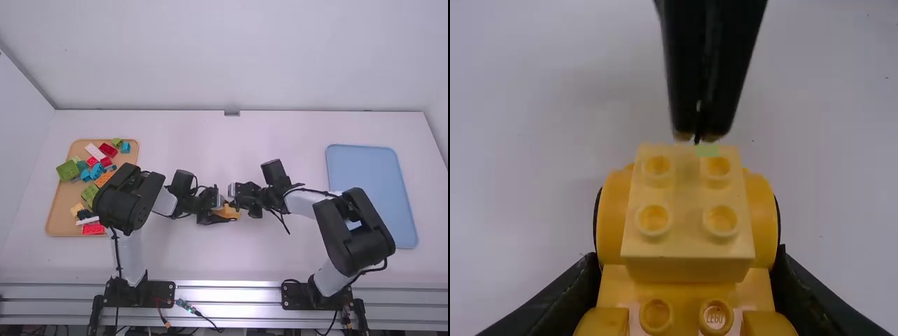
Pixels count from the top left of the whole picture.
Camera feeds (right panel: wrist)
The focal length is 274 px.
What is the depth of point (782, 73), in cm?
18.3
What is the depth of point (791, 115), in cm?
15.9
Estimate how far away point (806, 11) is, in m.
0.241
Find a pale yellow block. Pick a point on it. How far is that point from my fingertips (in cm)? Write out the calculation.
Where the fingertips would meet: pixel (681, 269), depth ≈ 9.5 cm
Pale yellow block: pixel (688, 238), depth ≈ 6.6 cm
Ahead = object depth − fingertip depth = 6.6 − 9.5 = -2.9 cm
Right of the fingertips ≈ 0.2 cm
Down from the fingertips ≈ -1.8 cm
Distance = √(ahead² + right² + down²) = √((-2.9)² + 0.2² + (-1.8)²) = 3.4 cm
